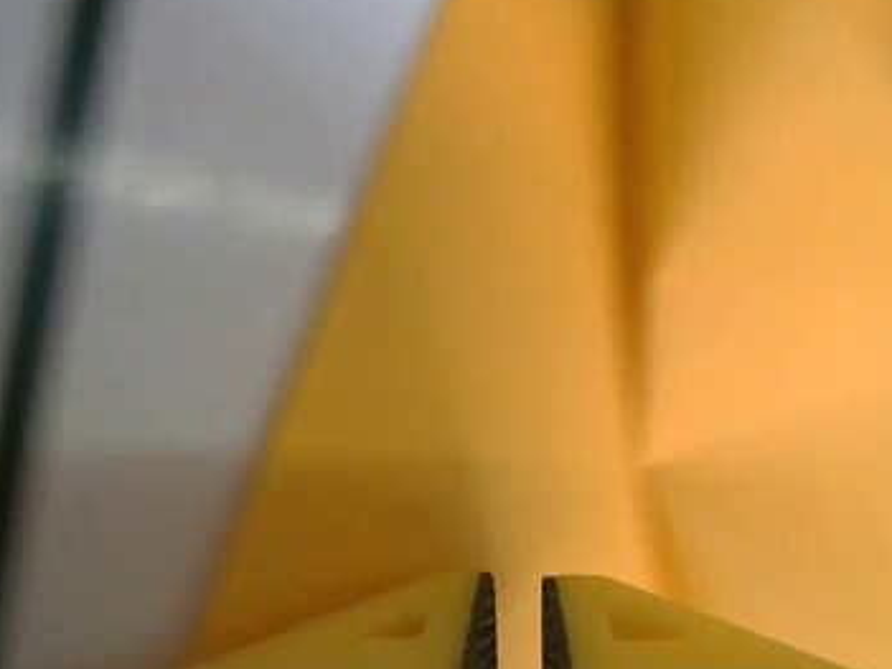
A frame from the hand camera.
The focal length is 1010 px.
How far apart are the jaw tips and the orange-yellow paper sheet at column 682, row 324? Estimated at 3.5 centimetres.
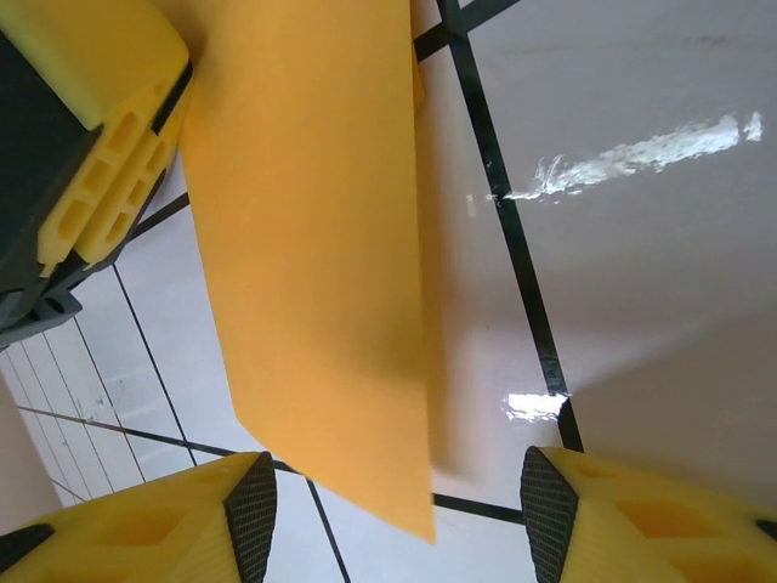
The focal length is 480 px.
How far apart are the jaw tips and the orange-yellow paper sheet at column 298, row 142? Estimated at 7.8 centimetres.
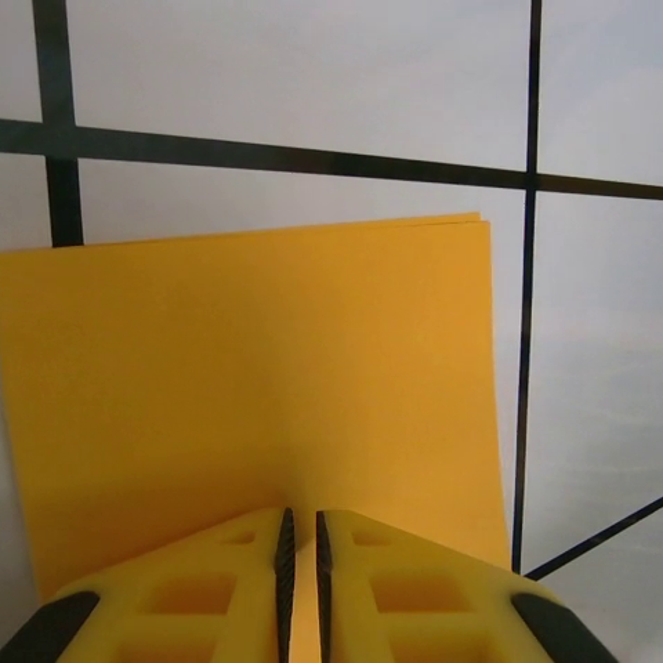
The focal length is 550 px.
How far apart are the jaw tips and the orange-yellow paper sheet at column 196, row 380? Estimated at 3.4 centimetres.
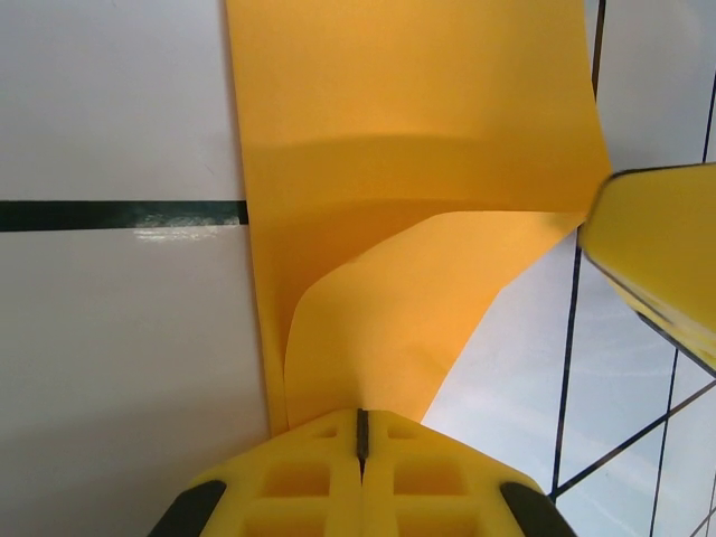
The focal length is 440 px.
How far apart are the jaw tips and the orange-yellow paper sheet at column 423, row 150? Estimated at 6.2 centimetres.
